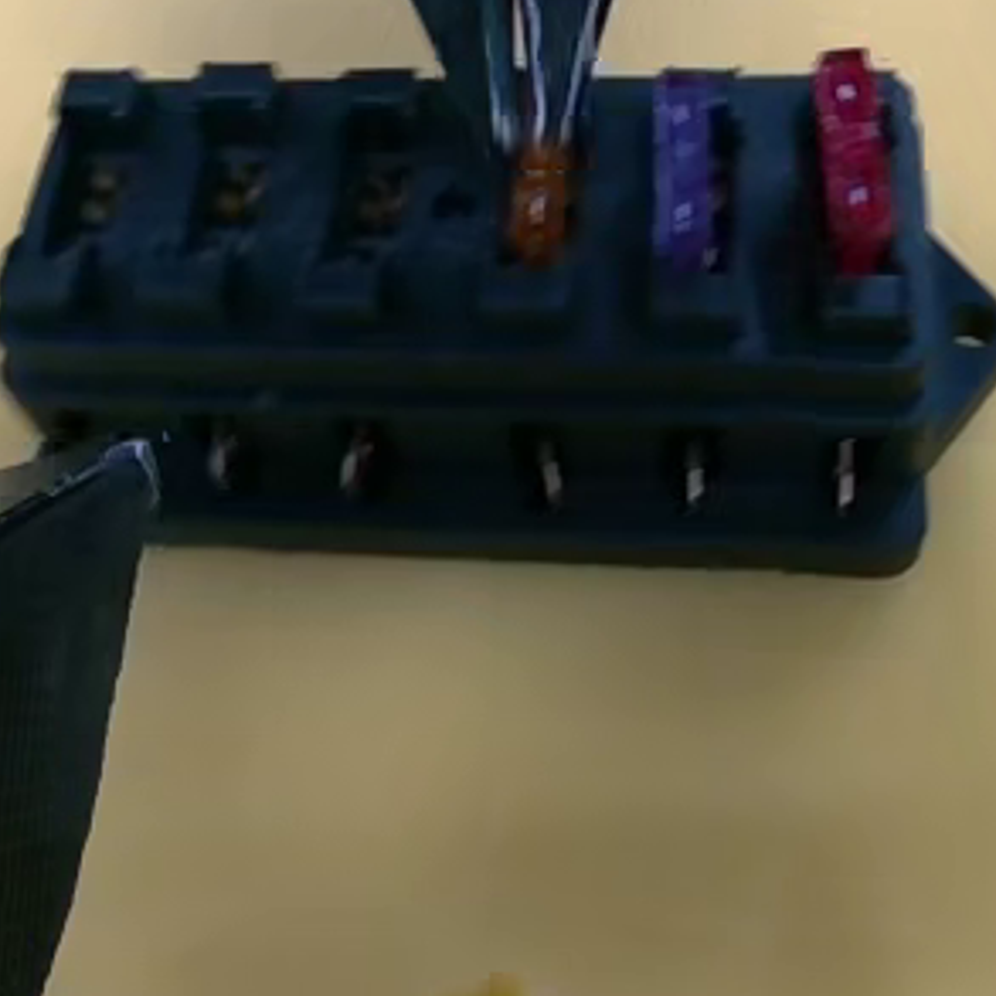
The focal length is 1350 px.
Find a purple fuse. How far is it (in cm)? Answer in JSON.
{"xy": [698, 151], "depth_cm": 12.5}
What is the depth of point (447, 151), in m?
0.136
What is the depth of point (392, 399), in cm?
12.7
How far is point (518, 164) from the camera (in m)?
0.121
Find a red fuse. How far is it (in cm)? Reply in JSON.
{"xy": [858, 164], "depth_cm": 11.8}
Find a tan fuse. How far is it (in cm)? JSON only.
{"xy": [545, 198], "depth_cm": 12.1}
